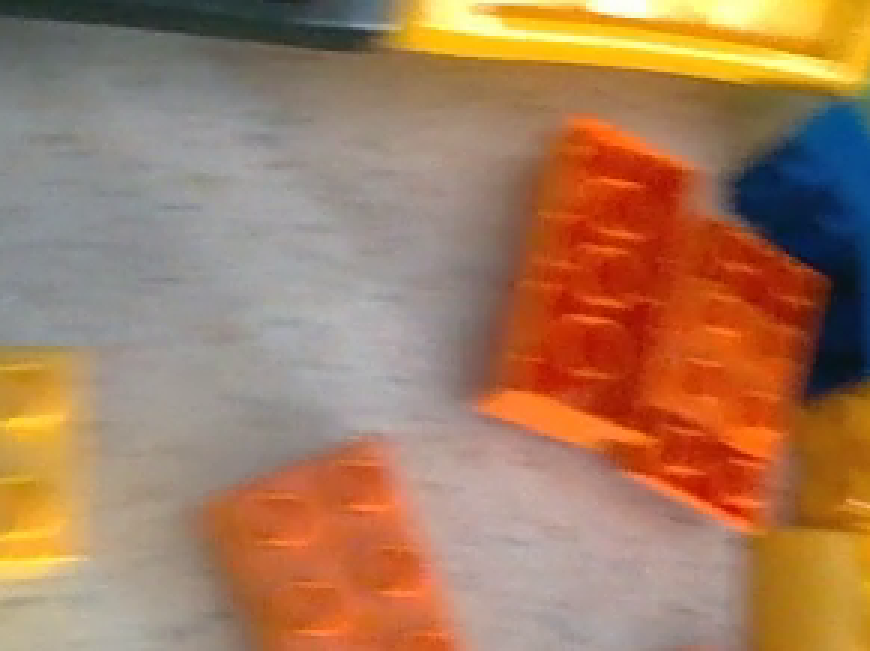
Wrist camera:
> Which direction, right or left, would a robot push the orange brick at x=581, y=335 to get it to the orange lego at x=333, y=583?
Left
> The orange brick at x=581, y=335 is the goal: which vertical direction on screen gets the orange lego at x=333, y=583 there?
Up
